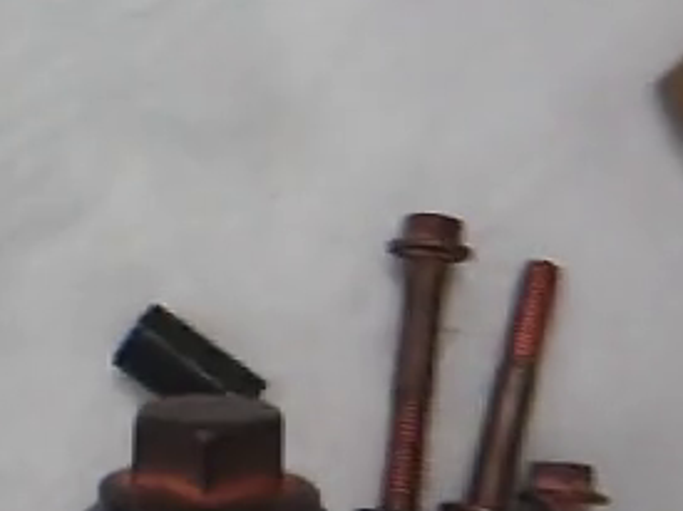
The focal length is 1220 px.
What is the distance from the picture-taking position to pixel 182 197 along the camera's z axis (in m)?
0.30

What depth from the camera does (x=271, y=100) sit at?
30.7cm

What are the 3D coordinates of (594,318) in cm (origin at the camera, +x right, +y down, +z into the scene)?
(6.1, 1.5, 30.9)

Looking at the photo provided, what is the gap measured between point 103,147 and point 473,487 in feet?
0.39

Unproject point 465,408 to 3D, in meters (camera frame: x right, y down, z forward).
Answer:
(0.029, 0.036, 0.299)

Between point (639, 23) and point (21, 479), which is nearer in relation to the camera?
point (21, 479)

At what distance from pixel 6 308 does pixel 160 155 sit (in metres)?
0.05

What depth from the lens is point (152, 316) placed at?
0.28m

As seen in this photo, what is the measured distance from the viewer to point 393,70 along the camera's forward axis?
0.32 metres

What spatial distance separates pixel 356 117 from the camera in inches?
12.20

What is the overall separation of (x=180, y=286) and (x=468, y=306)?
0.232 ft

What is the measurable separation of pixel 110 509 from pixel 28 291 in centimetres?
18.9

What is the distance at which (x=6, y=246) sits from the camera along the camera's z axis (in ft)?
0.94

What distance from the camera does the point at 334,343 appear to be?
296 mm

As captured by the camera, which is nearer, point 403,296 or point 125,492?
point 125,492

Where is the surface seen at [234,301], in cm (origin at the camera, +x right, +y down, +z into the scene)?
(-2.6, 1.1, 29.4)

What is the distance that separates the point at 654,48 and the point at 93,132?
0.482 feet

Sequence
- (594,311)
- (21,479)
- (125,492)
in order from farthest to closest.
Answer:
1. (594,311)
2. (21,479)
3. (125,492)

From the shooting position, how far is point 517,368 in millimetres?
295

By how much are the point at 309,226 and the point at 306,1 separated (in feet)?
0.20

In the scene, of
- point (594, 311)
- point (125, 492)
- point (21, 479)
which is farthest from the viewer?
point (594, 311)

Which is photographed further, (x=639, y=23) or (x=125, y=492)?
(x=639, y=23)

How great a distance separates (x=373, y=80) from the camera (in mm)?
313
